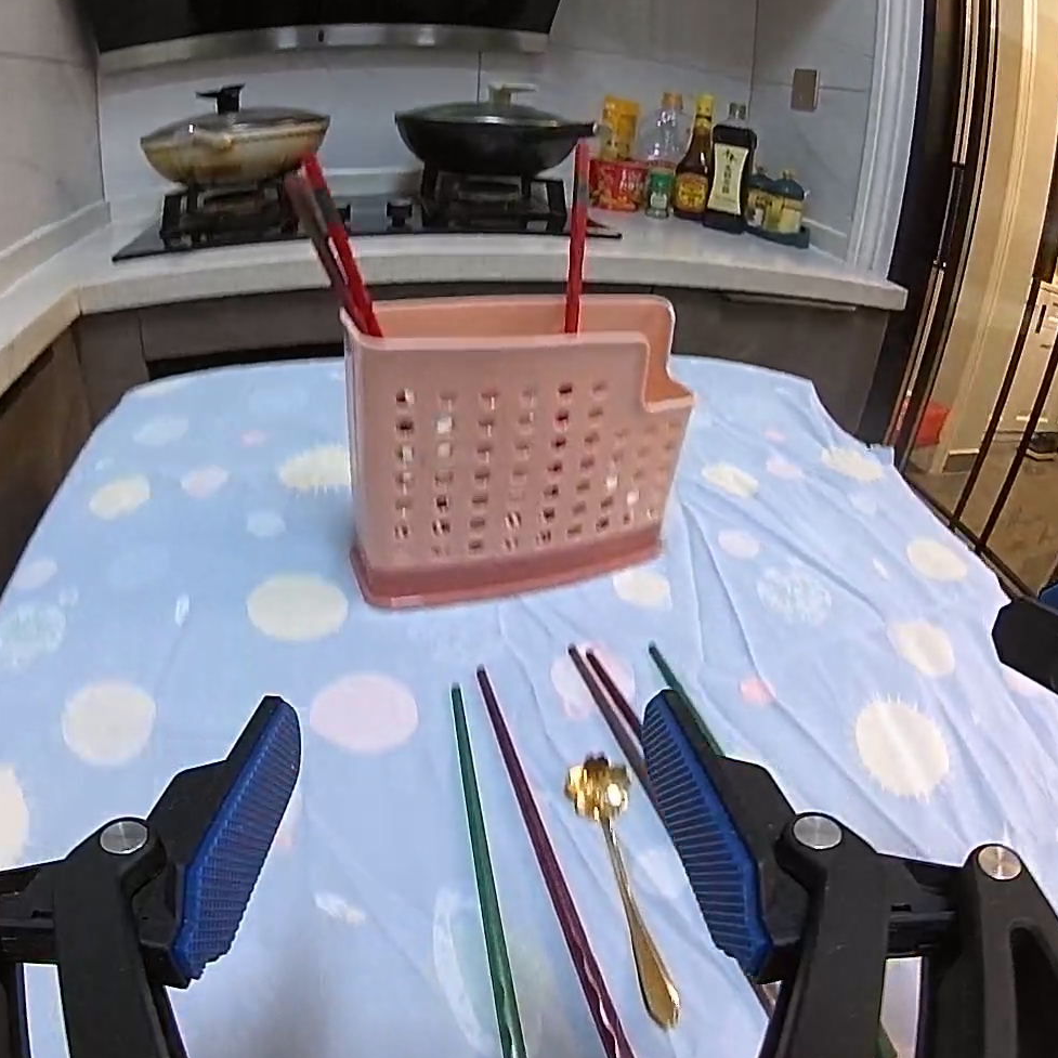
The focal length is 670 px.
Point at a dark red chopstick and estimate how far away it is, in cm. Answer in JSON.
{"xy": [618, 1053], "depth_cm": 16.8}
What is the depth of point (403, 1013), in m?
0.182
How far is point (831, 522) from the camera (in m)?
0.439
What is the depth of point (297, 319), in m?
0.816
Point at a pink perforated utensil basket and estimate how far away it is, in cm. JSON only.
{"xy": [517, 452], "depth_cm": 31.8}
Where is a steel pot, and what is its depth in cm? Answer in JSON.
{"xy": [222, 148], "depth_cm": 81.4}
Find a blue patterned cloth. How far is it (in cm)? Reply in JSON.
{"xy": [823, 617], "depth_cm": 35.5}
